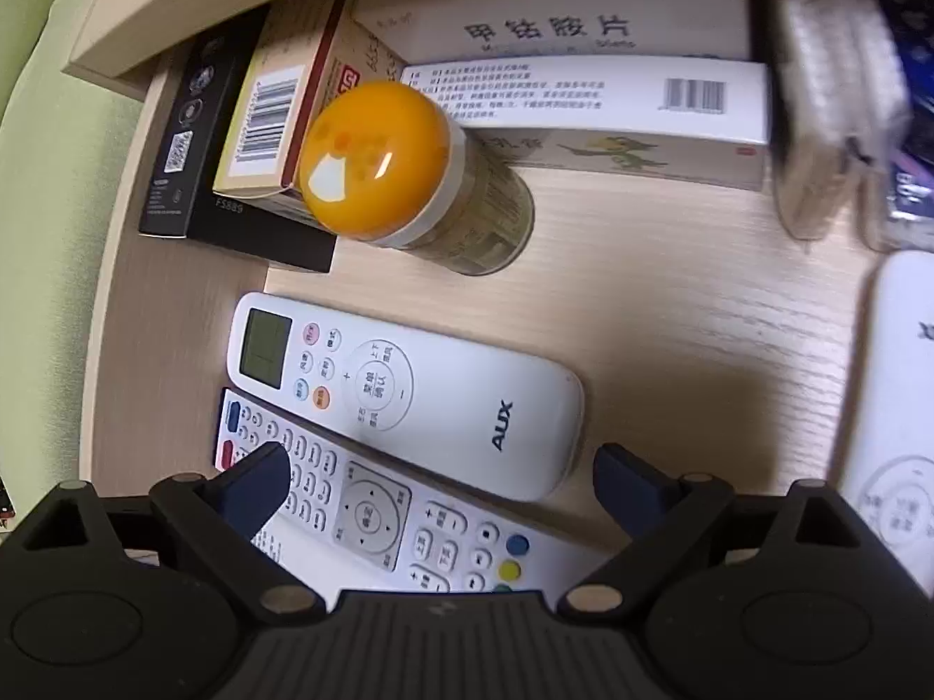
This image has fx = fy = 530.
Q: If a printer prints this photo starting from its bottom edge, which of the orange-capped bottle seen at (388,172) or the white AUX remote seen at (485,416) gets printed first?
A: the white AUX remote
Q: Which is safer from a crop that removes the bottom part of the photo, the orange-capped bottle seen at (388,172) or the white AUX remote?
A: the orange-capped bottle
